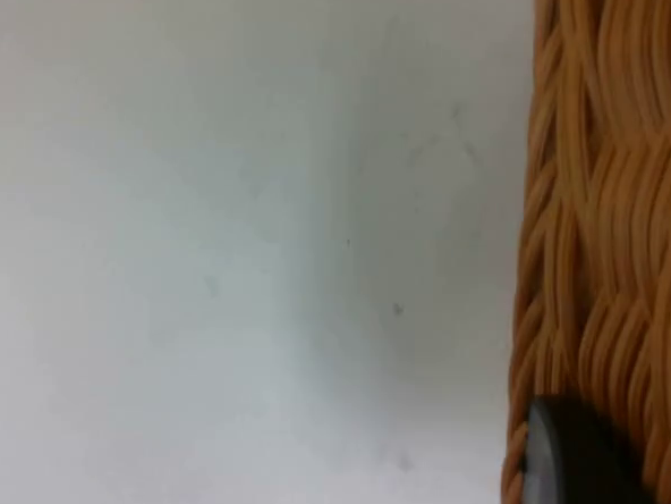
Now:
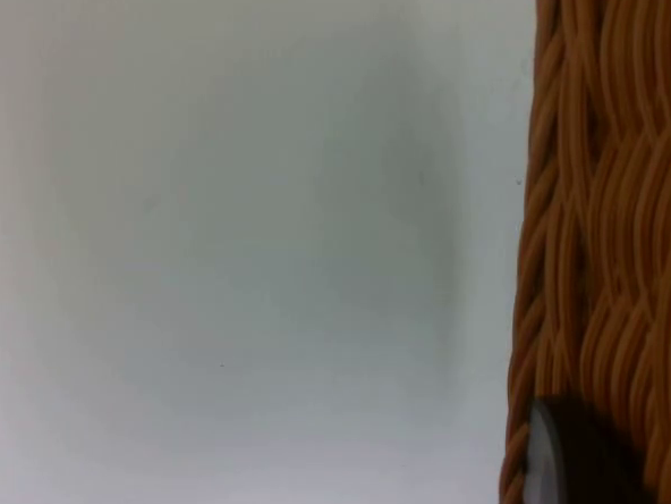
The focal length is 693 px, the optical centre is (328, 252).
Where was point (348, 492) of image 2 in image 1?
out of view
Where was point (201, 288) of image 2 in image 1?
out of view
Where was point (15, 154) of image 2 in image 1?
out of view
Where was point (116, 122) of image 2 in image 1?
out of view
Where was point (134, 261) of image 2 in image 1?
out of view
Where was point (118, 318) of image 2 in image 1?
out of view
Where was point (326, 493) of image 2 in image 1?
out of view
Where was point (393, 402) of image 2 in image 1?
out of view
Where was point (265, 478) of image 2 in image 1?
out of view
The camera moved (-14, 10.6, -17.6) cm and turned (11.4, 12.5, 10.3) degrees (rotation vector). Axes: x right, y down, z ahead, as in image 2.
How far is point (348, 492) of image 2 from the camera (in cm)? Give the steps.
Same point in image 1: out of view, so can't triangulate
Depth ≈ 35.7 cm
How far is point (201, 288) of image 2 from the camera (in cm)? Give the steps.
Same point in image 1: out of view, so can't triangulate
Depth ≈ 33.9 cm
